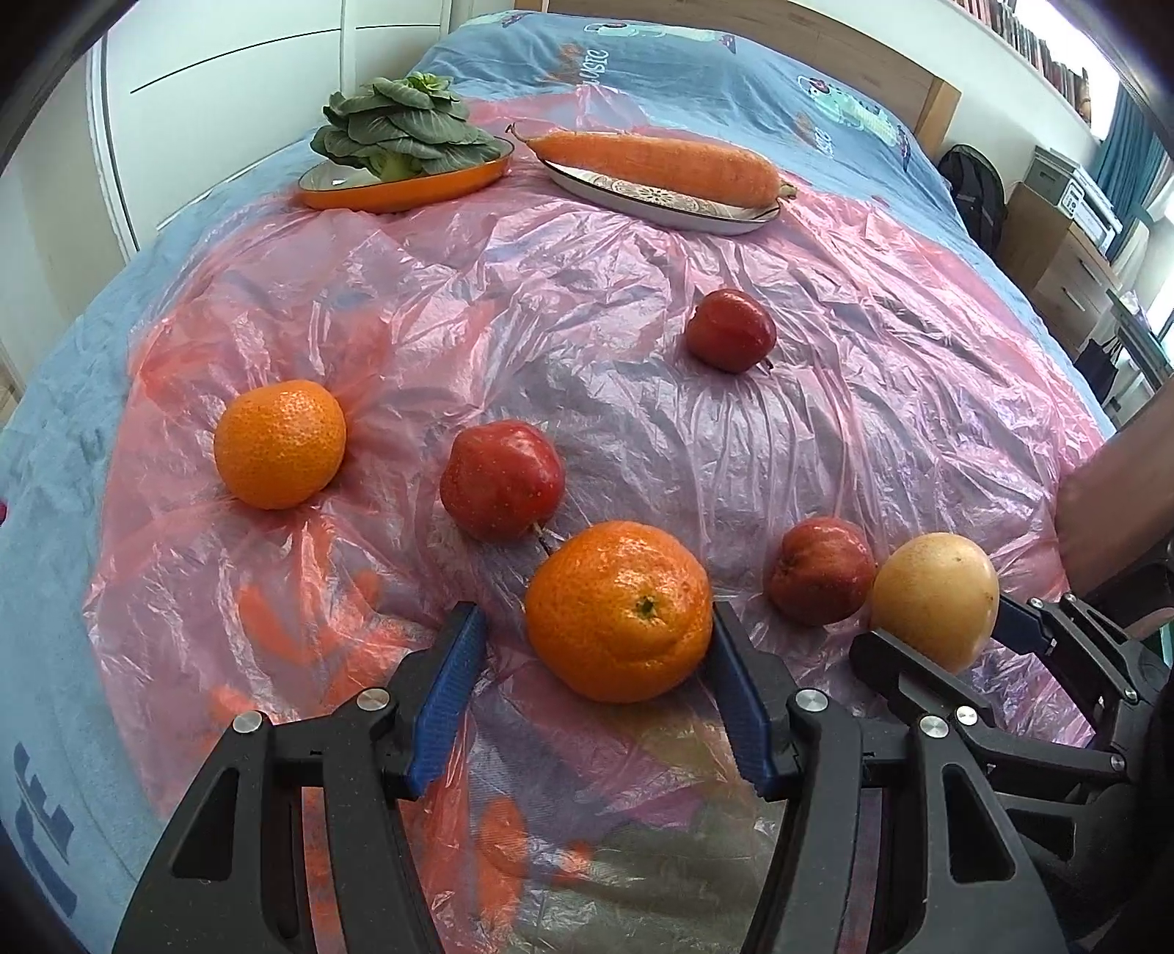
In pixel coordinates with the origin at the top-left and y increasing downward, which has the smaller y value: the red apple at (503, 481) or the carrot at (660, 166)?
The carrot

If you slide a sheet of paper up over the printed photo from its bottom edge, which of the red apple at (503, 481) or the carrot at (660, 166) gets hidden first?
The red apple

